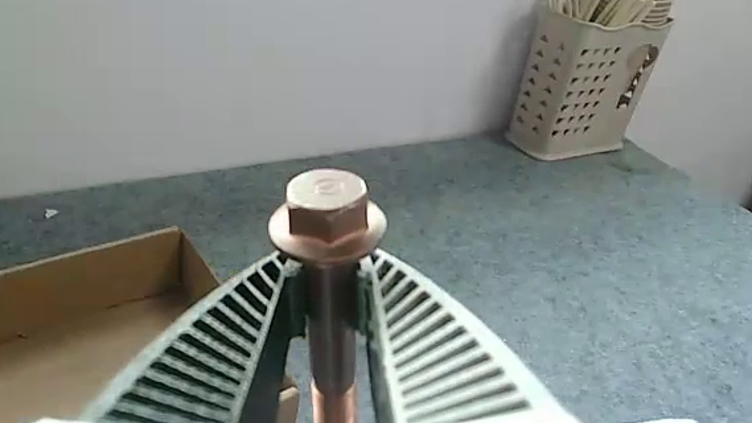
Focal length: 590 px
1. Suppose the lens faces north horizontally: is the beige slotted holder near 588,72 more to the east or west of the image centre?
east
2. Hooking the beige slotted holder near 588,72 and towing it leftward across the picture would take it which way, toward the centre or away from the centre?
toward the centre
